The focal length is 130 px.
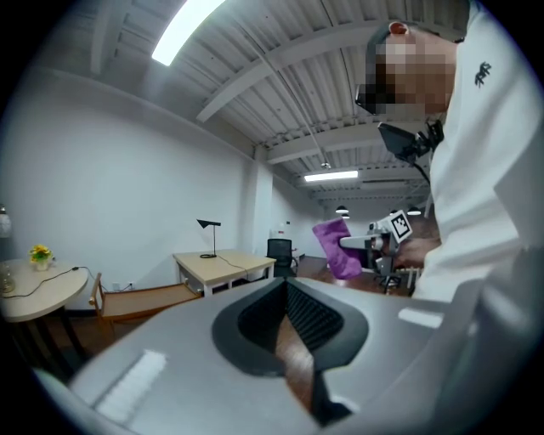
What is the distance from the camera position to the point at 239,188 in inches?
89.90

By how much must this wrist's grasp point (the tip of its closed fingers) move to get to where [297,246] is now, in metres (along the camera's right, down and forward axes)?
(0.844, 1.025, 4.296)

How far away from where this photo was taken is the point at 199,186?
64.86 inches

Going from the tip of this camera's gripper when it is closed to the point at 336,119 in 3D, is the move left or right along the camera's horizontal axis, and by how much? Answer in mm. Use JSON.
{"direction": "right", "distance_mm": 1004}

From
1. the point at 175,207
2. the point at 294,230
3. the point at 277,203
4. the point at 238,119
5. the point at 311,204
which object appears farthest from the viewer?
the point at 311,204

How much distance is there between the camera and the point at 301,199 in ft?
15.63

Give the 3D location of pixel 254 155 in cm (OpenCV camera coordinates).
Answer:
(-40.0, -126.6, 252.0)

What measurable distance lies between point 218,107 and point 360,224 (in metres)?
5.76

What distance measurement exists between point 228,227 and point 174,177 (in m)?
1.10

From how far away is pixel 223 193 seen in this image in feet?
6.53

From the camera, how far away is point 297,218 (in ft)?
14.41

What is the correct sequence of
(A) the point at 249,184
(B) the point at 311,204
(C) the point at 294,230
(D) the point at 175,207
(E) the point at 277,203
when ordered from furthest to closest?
(B) the point at 311,204
(C) the point at 294,230
(E) the point at 277,203
(A) the point at 249,184
(D) the point at 175,207

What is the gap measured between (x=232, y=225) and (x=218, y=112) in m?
1.90

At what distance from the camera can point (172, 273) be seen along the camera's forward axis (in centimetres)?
128.4

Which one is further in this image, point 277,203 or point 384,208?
point 384,208

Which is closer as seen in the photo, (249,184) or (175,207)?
(175,207)

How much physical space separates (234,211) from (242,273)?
131.3 centimetres

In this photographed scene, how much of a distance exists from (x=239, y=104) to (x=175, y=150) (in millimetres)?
1128

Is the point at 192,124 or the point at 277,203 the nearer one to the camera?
the point at 192,124

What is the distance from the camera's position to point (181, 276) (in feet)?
4.41

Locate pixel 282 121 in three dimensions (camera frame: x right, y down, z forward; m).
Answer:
(0.151, -1.625, 1.887)

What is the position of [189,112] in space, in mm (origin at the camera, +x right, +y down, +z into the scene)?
(-1153, -1433, 1288)

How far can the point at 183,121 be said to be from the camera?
4.224ft

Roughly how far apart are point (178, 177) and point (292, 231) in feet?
11.21

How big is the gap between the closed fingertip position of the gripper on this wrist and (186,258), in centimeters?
155.5

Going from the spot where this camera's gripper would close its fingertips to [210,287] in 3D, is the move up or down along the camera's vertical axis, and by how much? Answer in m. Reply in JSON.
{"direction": "down", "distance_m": 0.490}

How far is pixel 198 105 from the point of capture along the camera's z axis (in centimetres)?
136.9
